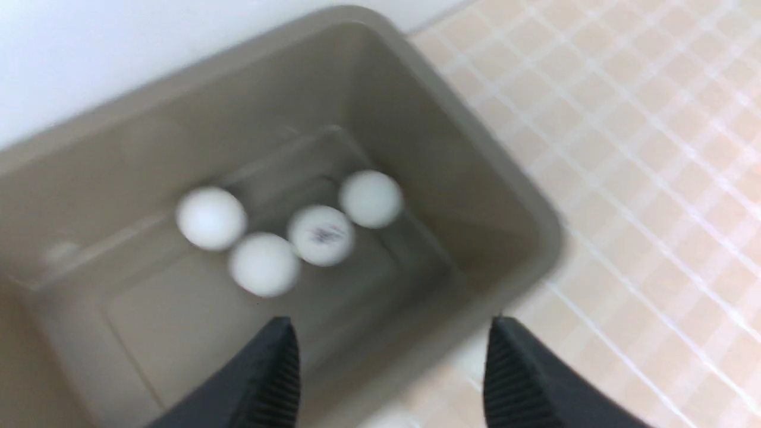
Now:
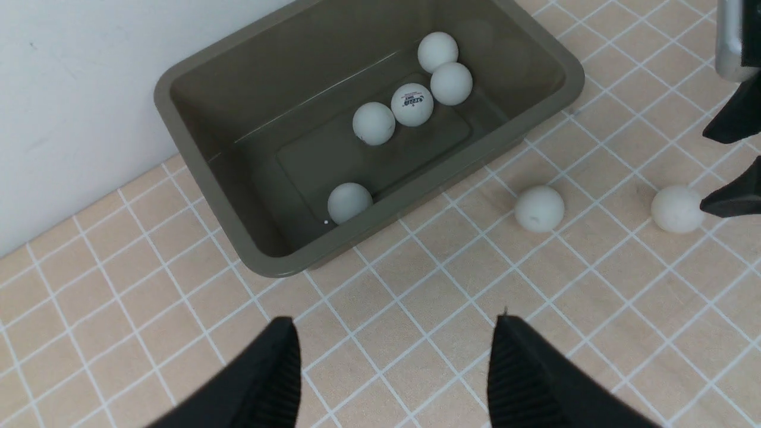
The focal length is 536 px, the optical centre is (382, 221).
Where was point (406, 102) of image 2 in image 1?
[317, 238]
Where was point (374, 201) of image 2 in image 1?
hidden
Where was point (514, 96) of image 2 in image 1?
[459, 229]
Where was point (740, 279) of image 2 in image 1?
out of view
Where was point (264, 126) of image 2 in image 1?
[83, 256]
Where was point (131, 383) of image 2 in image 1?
out of view
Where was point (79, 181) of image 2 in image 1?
out of view
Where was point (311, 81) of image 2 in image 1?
[165, 188]
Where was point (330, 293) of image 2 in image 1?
out of view
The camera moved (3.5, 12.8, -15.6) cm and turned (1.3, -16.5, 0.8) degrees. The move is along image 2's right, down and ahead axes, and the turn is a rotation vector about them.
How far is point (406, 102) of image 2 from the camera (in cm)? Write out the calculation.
In image 1: (317, 238)
Lens distortion: small
Without the rotation = (317, 238) rotated by (-1.3, 16.5, -0.8) degrees = (473, 250)
Shift in y = 250 − 102 = 148 px
Pixels from centre = 250 − 221 = 29 px
Depth = (focal length × move down − pixels from centre × move ahead) ÷ shift = (536 × 12.8 − 29 × (-15.6)) ÷ 148 = (6860.8 − (-452.4)) ÷ 148 = 7313.2 ÷ 148 = 49.4 cm
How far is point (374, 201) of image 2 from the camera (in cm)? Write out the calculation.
In image 1: hidden, so can't triangulate
Estimated depth ≈ 49.1 cm
